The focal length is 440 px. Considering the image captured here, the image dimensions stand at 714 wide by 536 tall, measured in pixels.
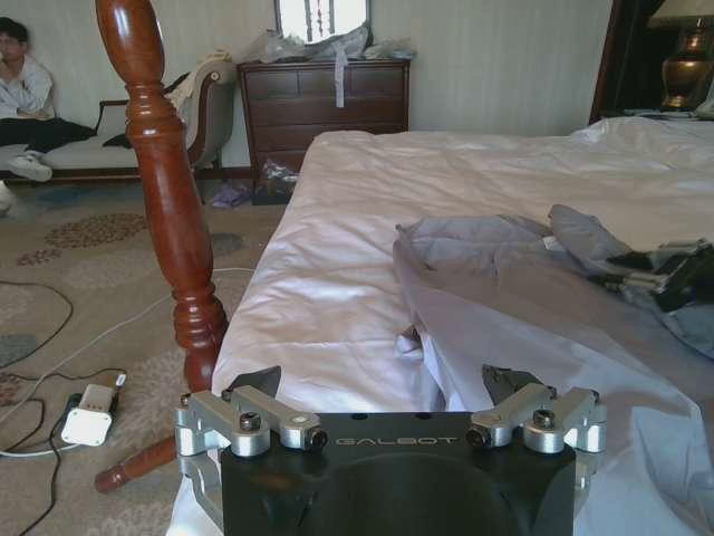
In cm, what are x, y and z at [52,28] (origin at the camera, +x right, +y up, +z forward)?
(-225.8, 181.0, 322.2)

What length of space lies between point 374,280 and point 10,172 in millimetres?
3256

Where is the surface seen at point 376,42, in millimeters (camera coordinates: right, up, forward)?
(134, 1760, 3338)

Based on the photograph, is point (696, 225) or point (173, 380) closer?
point (696, 225)

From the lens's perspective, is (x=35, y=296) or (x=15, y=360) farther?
(x=35, y=296)

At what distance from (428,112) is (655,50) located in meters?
1.669

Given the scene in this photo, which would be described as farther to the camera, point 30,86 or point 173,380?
point 30,86

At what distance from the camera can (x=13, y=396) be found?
1.340 m

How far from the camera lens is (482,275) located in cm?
62.9

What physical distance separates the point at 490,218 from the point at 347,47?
2.659 m

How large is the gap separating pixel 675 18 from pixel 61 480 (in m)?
3.098

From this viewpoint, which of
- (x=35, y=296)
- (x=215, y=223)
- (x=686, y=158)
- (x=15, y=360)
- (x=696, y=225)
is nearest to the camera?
(x=696, y=225)

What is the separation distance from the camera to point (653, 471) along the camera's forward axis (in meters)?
0.277

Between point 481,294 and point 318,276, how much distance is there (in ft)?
0.900

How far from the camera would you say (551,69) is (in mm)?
3480

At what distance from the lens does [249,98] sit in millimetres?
3035

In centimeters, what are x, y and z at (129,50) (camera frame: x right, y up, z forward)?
(-32.6, 31.7, 62.0)

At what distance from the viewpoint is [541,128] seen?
367.7 centimetres

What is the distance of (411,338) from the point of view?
1.390 ft

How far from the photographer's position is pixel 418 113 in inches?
141.39

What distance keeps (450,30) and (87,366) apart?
10.765 ft

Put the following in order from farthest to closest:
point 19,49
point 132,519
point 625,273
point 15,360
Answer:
point 19,49 > point 15,360 > point 132,519 > point 625,273

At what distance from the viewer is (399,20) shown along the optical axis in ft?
10.795
